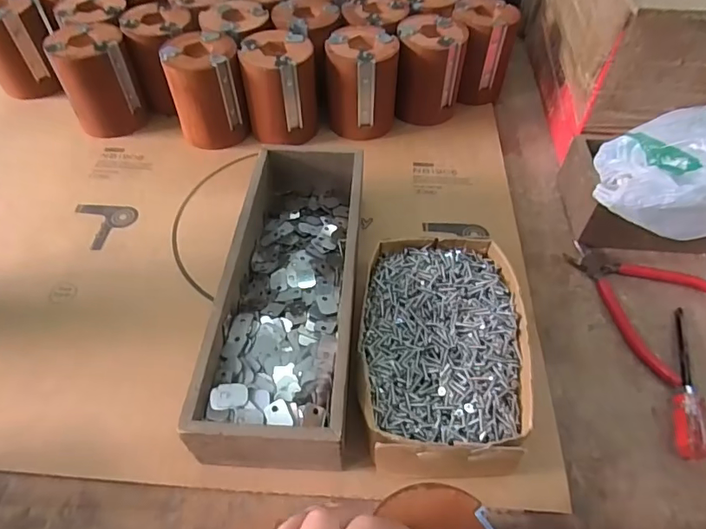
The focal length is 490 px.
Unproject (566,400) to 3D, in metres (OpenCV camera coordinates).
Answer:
(0.169, 0.107, 0.385)

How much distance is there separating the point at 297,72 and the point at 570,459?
431mm

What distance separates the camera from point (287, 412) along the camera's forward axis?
0.32m

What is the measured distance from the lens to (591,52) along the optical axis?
48.4 cm

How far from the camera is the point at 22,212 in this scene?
48.8cm

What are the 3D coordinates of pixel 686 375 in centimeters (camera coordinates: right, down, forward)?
(26.8, 8.9, 39.2)

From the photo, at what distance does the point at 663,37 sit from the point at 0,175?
2.206ft

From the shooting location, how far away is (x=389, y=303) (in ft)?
1.25

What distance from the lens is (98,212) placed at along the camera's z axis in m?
0.49

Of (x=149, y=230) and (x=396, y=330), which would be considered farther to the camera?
(x=149, y=230)

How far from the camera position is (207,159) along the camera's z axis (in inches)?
21.81

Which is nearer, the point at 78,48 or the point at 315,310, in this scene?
the point at 315,310

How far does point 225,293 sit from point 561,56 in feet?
1.60

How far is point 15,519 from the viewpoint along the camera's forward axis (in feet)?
1.08

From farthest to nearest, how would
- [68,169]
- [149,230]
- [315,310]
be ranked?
[68,169]
[149,230]
[315,310]

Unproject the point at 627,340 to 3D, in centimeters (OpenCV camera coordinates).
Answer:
(23.5, 6.5, 41.7)

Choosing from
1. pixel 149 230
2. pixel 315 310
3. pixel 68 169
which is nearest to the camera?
pixel 315 310

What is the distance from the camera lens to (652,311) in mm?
438

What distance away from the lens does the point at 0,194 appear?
511 mm

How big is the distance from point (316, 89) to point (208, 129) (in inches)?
5.07

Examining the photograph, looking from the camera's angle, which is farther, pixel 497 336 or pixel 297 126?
pixel 297 126

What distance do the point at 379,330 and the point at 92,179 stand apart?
14.41 inches

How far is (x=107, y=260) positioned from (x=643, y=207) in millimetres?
470
